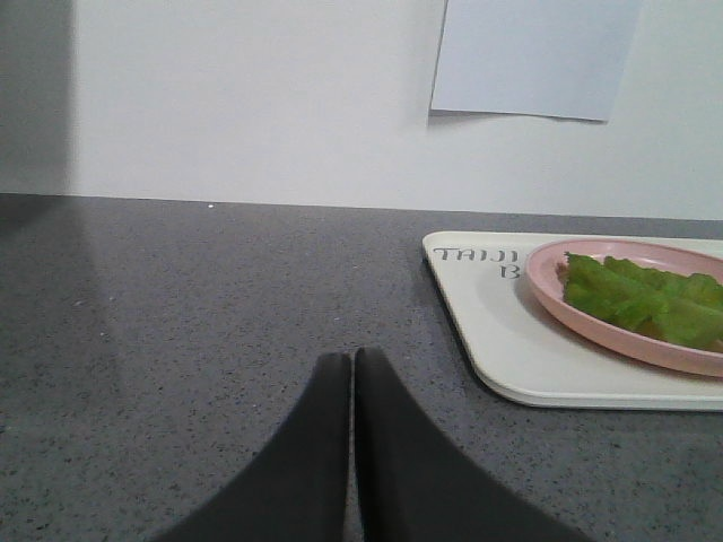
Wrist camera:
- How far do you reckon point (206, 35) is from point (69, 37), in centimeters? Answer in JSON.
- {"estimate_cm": 14.5}
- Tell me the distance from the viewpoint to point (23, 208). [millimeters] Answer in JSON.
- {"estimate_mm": 575}
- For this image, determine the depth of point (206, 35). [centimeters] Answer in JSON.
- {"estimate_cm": 60.2}
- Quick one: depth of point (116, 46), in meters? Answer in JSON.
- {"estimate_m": 0.604}
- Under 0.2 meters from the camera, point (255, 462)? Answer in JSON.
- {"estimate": true}
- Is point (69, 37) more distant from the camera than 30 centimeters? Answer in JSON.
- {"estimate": true}
